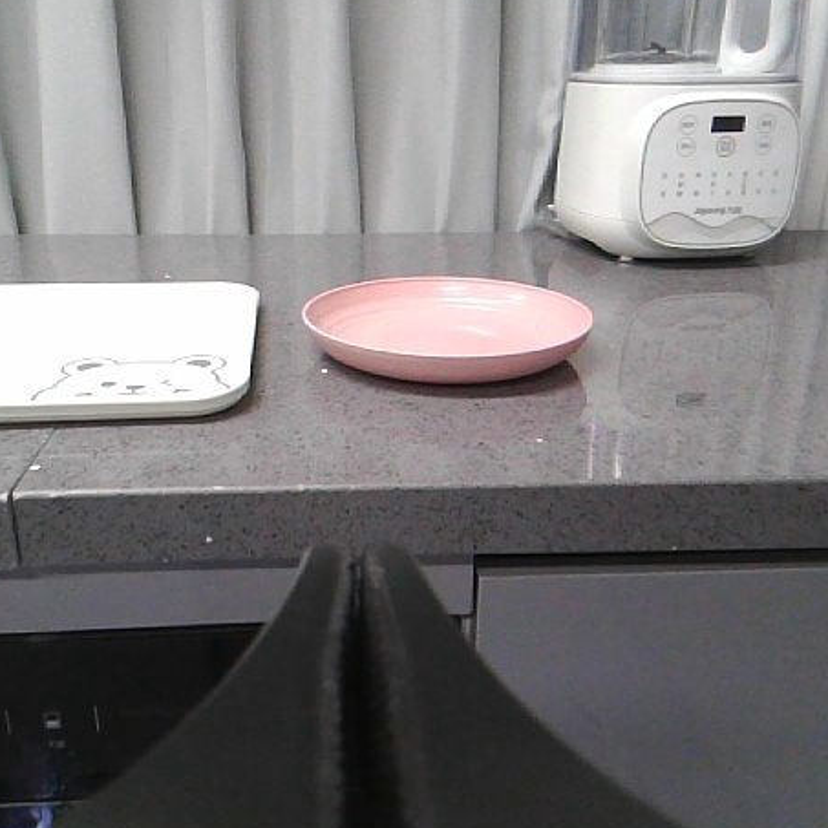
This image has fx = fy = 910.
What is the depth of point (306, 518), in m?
0.44
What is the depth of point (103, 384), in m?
0.56
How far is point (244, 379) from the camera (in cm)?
53.4
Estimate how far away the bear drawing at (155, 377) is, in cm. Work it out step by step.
True size ≈ 9.8 cm
Edge pixels: (56, 381), (217, 376)
Size in the image = √((217 − 56)² + (381 − 376)²) = 161 px
Distance = focal length × true size ÷ size in the image = 910 × 9.8 ÷ 161 = 55.4 cm
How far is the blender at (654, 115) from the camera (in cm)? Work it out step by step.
True size ≈ 21.2 cm
Edge pixels: (564, 114), (796, 117)
Size in the image = √((796 − 564)² + (117 − 114)²) = 232 px
Distance = focal length × true size ÷ size in the image = 910 × 21.2 ÷ 232 = 83.2 cm
